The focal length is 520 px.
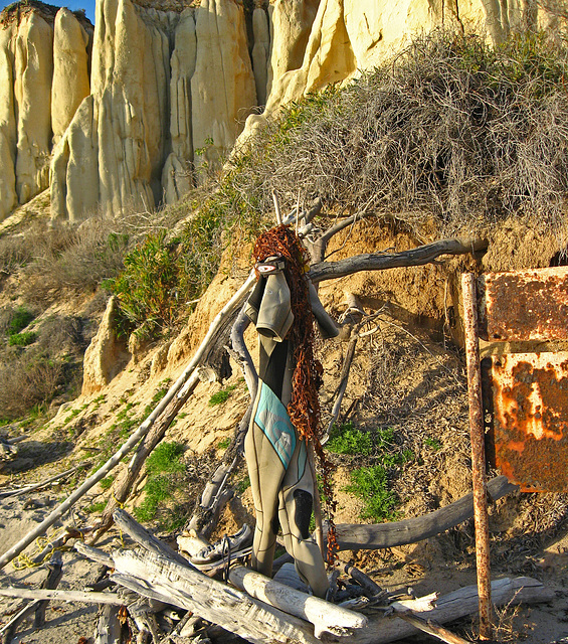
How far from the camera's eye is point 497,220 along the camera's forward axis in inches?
255

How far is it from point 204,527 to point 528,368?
3.06 m

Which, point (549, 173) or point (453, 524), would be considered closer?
point (453, 524)

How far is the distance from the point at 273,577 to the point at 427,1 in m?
8.84

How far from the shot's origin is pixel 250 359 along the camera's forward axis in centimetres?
365

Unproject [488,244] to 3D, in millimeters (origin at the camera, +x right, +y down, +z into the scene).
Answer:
(2532, -967, 6426)

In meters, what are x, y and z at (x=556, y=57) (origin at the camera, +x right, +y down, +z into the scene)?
(3.61, -3.50, 6.87)

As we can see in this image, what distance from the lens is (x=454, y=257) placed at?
6723mm

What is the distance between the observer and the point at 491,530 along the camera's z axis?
4.74 metres

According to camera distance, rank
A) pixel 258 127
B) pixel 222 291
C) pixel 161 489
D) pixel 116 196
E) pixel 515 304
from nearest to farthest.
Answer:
pixel 515 304, pixel 161 489, pixel 222 291, pixel 258 127, pixel 116 196

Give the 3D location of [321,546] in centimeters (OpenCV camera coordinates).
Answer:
(22, 134, 309)

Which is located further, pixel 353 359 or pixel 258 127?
pixel 258 127

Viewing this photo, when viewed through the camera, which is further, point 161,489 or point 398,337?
point 398,337

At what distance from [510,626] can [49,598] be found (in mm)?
3117

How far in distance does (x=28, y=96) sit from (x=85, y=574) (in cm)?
1995

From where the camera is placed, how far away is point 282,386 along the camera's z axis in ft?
10.0

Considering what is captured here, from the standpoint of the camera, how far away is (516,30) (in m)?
7.86

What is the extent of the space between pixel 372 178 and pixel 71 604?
567 cm

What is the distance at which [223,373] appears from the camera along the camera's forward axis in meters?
4.88

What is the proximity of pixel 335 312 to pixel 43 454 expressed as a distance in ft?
15.6

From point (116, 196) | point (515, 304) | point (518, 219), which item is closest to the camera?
point (515, 304)

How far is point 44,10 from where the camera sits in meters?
20.5

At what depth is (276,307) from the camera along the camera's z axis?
2.89m
